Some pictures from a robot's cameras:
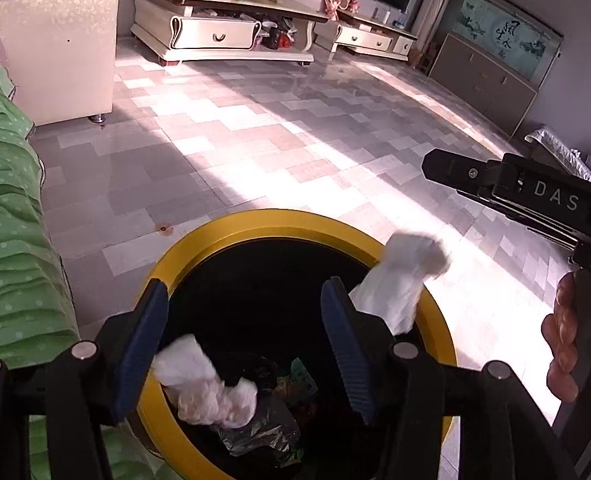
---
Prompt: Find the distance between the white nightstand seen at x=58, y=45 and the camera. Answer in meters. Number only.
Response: 0.78

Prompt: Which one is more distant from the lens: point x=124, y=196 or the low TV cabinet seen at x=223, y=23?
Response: low TV cabinet seen at x=223, y=23

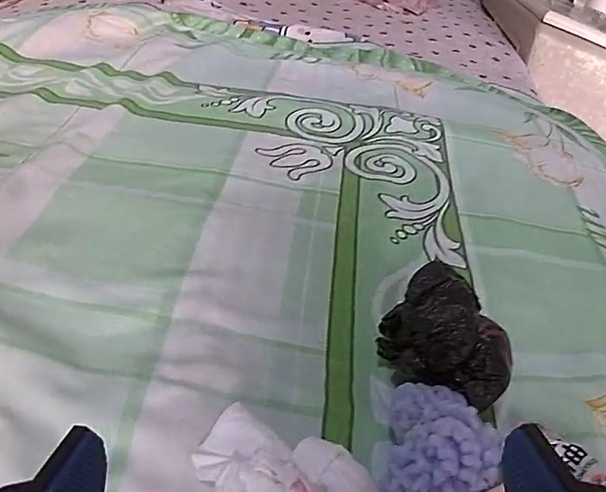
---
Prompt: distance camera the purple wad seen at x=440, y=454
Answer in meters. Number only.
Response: 0.21

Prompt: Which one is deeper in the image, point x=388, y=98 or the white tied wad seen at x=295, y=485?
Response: point x=388, y=98

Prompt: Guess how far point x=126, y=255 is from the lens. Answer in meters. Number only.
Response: 0.34

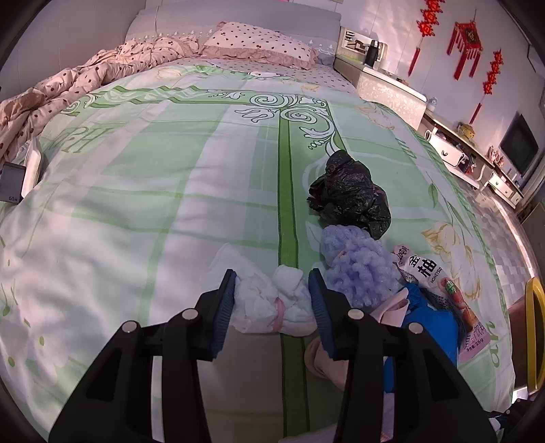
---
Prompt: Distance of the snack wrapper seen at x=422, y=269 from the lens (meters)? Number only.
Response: 0.14

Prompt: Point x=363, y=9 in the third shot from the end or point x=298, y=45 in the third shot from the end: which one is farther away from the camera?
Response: point x=363, y=9 in the third shot from the end

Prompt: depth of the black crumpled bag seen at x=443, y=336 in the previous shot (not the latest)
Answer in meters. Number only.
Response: 0.26

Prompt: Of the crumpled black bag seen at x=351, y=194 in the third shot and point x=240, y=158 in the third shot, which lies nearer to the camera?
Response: crumpled black bag seen at x=351, y=194 in the third shot

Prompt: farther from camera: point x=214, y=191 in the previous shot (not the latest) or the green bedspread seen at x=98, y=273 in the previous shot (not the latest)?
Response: point x=214, y=191 in the previous shot (not the latest)

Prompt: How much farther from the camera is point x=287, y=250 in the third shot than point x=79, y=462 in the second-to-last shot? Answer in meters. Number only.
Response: 0.08

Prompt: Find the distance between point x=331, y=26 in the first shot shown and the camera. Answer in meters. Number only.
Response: 2.94

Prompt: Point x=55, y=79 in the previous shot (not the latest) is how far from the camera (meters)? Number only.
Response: 0.52

